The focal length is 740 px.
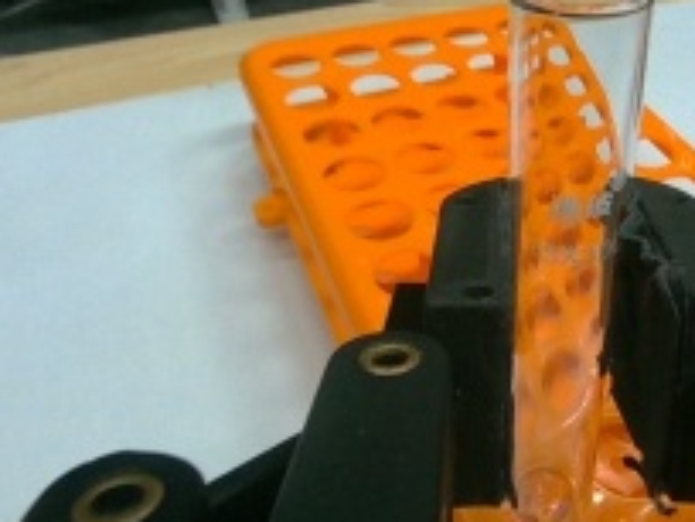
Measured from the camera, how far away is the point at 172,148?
12.58 inches

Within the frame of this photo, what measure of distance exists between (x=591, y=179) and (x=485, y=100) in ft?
0.604

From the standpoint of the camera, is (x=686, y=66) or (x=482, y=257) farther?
(x=686, y=66)

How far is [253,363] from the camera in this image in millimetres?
238

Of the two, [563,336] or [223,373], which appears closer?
[563,336]

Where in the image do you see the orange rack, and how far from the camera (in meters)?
[393,131], 0.241 meters

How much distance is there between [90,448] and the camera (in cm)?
22.1

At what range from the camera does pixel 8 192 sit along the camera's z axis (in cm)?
30.5

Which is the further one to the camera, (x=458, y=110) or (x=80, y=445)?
(x=458, y=110)

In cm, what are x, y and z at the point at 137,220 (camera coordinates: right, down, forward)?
(-7.5, -1.5, 28.9)

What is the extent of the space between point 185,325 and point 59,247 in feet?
0.206

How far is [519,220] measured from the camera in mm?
76

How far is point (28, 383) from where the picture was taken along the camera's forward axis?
0.785 ft

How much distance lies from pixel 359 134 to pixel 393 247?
54mm

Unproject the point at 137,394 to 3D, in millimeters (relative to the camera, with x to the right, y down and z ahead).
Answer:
(-59, 38, 234)

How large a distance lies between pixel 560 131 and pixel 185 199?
241 mm

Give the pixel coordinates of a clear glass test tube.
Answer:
(584,66)

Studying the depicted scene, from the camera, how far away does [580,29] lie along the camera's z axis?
0.063m

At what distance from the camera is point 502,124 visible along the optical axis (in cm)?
23.8
